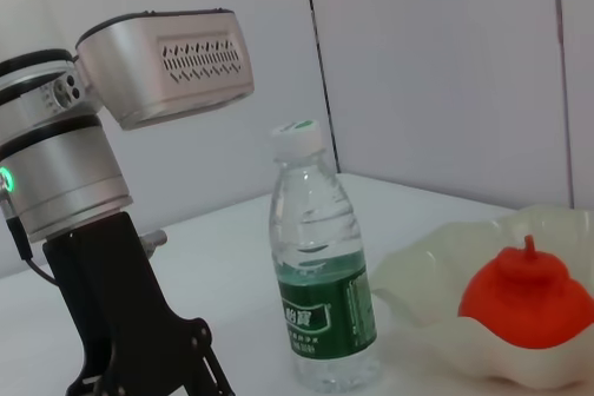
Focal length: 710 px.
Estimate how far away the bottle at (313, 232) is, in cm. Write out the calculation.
True size ≈ 17.7 cm
Endpoints: (292, 123), (345, 391)
Apparent size = √((345 - 292)² + (391 - 123)²) = 273 px
Distance from the camera = focal length × true size / apparent size = 710 × 17.7 / 273 = 46.0 cm
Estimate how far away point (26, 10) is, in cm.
33.9
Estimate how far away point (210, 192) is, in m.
1.007
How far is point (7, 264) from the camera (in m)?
0.914
